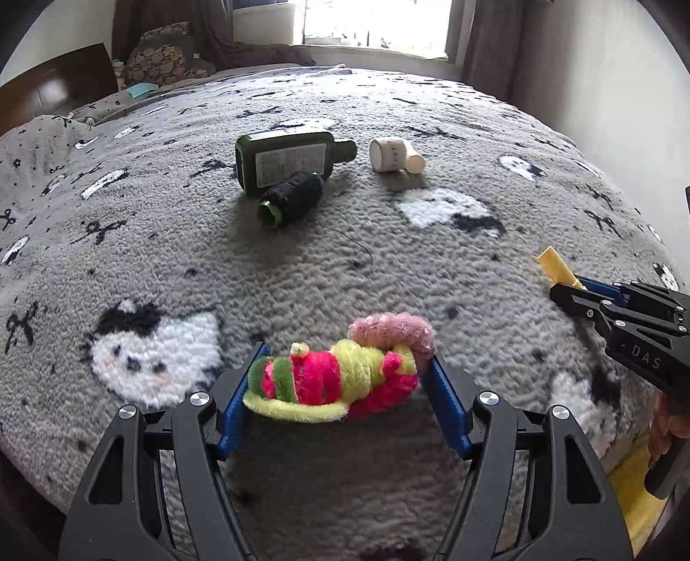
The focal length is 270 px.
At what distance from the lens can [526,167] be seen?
0.972ft

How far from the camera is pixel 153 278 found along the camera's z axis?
14.2 cm

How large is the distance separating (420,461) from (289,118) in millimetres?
432

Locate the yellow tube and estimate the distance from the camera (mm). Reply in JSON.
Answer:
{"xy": [556, 267], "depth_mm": 147}

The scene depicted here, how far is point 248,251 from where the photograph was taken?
6.27 inches

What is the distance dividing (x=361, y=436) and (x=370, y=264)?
9.5 centimetres

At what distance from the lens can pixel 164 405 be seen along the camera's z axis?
9.4cm

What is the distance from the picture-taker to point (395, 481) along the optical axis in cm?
8.4

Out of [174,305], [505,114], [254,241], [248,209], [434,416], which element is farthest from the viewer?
[505,114]

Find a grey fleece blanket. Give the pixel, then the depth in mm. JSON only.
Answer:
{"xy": [432, 258], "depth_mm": 163}

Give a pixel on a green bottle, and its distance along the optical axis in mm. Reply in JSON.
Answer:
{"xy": [286, 158], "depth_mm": 188}

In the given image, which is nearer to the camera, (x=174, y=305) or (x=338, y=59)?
(x=174, y=305)

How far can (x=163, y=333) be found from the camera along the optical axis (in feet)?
0.386

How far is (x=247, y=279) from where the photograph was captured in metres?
0.145

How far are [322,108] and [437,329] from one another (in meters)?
0.415

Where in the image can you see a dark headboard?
(54, 85)

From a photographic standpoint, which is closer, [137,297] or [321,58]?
[137,297]

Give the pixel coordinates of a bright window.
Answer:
(371, 24)

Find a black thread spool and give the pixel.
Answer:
(292,198)

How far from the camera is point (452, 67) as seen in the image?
118.5 centimetres

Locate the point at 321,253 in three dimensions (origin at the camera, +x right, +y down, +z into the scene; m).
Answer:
(-0.014, -0.016, 0.160)

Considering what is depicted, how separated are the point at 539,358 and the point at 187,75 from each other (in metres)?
1.694

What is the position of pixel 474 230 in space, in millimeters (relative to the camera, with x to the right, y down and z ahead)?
(100, -39, 186)
